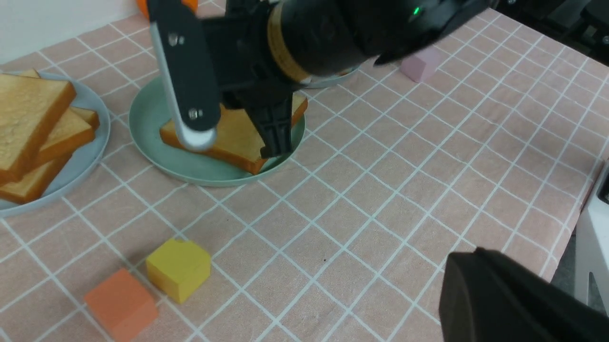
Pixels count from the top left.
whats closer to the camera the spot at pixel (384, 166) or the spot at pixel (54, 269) spot at pixel (54, 269)
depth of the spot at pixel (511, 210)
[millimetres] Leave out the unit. 471
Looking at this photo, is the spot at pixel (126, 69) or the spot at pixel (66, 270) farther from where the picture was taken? spot at pixel (126, 69)
